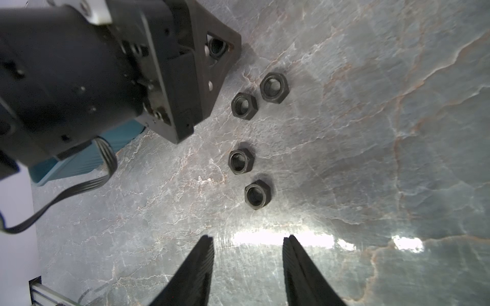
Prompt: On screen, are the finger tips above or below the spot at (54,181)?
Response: below

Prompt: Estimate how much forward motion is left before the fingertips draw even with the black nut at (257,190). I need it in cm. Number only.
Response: 6

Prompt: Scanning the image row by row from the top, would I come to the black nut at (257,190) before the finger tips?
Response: yes

